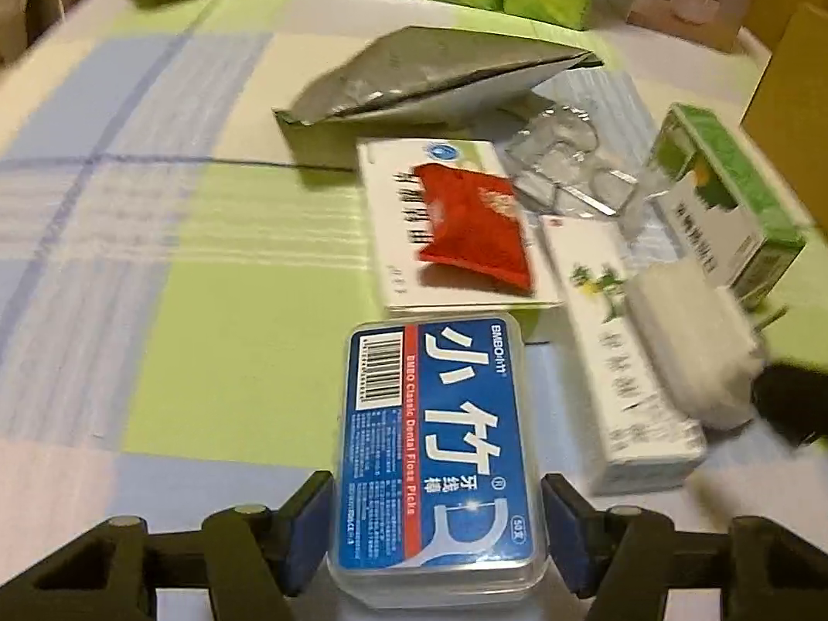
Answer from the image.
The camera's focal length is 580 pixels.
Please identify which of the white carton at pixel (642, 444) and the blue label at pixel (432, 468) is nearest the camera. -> the blue label
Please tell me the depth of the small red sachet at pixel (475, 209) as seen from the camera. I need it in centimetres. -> 21.9 cm
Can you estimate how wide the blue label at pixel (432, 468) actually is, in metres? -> 0.045 m
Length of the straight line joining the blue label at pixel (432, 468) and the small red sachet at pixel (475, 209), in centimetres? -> 11.5 cm
